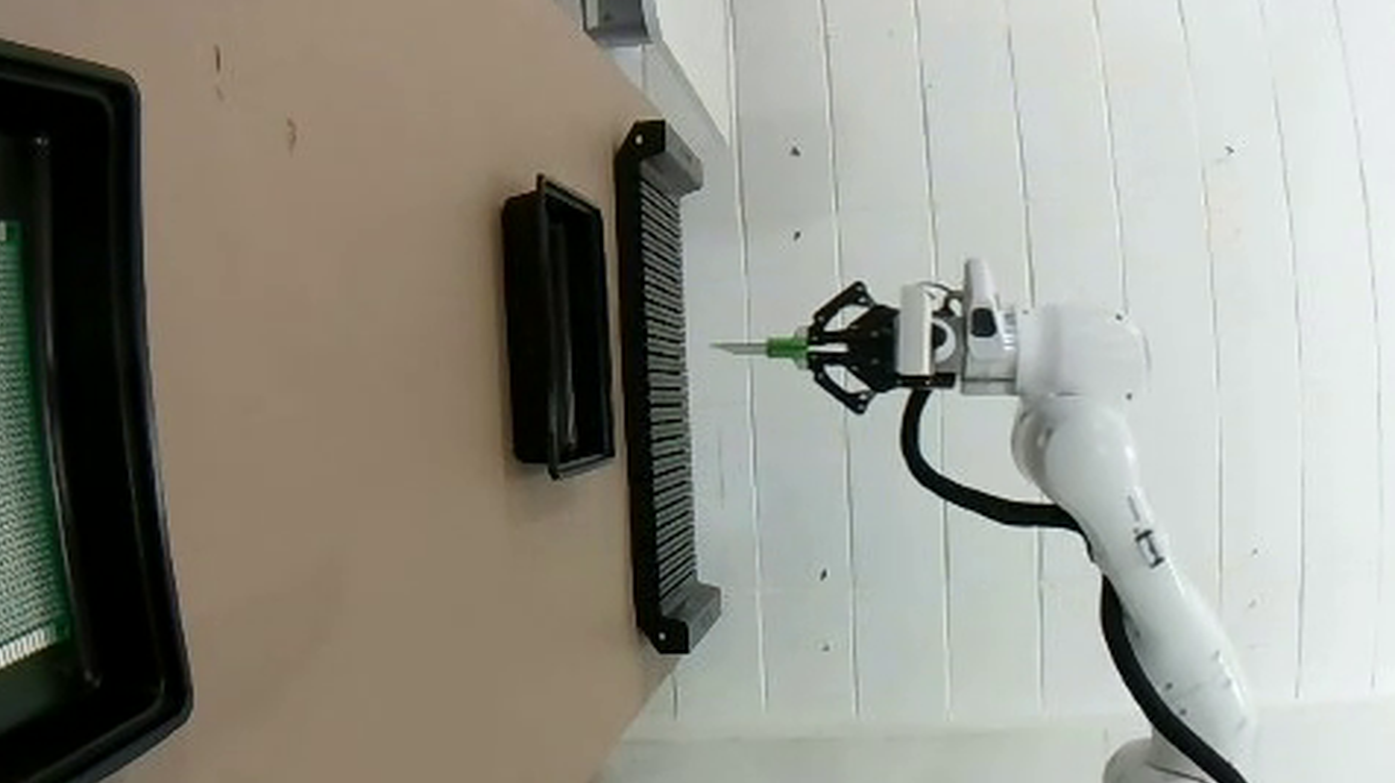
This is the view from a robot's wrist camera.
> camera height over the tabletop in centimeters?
The camera is at 22.8 centimetres.
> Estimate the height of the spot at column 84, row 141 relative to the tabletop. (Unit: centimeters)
Its height is 1.7 centimetres.
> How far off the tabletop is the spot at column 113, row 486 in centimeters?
Its height is 1.8 centimetres.
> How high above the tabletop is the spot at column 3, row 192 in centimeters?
Its height is 0.0 centimetres.
